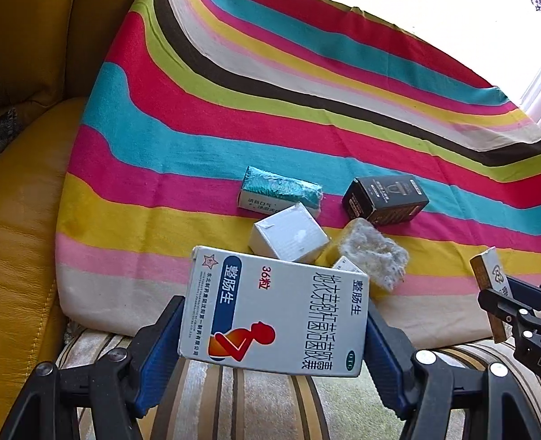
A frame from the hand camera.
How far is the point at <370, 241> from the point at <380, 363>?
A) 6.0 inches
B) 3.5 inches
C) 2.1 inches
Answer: A
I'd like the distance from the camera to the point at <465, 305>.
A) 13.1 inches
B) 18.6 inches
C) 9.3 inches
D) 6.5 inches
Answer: C
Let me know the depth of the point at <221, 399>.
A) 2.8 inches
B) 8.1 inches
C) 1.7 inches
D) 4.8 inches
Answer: D
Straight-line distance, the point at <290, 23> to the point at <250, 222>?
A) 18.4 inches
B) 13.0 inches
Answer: A
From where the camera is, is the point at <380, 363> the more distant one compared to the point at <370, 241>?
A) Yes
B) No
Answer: B
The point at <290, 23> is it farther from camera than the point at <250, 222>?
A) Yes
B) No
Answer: A
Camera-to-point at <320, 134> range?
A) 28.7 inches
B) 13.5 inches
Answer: B
